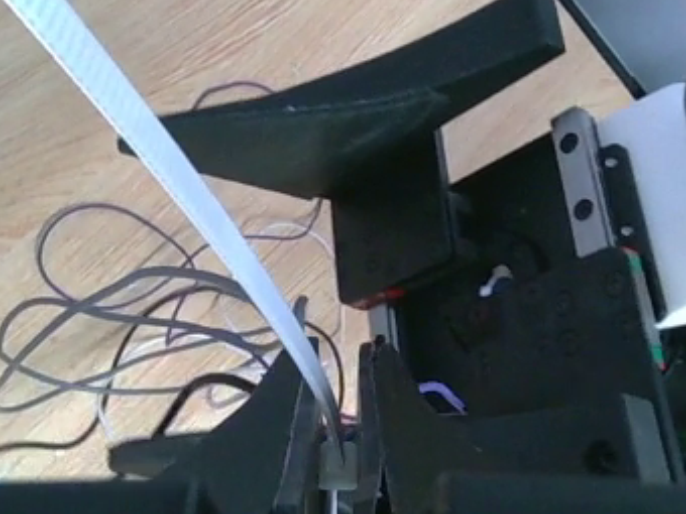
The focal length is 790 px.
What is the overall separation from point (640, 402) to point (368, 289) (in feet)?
0.33

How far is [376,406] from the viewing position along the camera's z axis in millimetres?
106

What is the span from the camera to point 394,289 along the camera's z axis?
0.25 m

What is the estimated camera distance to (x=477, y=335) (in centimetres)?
21.8

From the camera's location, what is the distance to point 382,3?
1.785 ft

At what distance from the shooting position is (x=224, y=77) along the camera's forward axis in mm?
476

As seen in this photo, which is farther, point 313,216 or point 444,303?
point 313,216

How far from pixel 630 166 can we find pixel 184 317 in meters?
0.29

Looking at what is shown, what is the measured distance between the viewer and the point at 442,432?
9.7 cm

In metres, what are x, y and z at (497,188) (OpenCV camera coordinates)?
(0.046, -0.020, 0.234)

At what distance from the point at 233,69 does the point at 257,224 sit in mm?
97

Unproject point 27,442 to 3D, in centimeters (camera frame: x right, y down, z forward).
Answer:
(-15.6, 9.2, 38.7)

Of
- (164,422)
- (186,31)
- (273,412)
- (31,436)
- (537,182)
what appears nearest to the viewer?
(273,412)

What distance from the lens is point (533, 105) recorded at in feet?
1.96

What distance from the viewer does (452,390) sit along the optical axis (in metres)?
0.23

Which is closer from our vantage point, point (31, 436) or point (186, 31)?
point (31, 436)

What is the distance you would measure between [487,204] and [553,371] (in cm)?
6.1

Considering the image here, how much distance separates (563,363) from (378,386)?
9.2cm

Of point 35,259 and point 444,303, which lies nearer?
point 444,303

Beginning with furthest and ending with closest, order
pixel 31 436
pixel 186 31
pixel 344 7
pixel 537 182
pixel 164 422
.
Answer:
pixel 344 7 → pixel 186 31 → pixel 164 422 → pixel 31 436 → pixel 537 182

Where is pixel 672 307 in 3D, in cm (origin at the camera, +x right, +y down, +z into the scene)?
(7.8, 1.2, 18.7)

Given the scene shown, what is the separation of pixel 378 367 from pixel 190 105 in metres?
0.37

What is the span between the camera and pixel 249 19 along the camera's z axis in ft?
1.61
